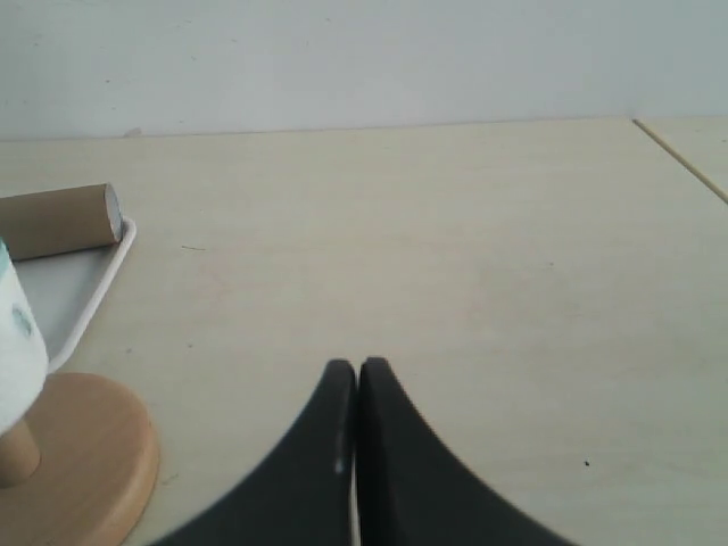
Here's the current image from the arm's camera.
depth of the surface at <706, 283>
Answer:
It's 41.0 centimeters away.
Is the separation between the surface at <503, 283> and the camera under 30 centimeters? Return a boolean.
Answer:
False
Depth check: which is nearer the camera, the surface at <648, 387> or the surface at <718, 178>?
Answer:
The surface at <648, 387> is closer.
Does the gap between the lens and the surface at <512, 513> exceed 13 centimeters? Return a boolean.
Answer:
False
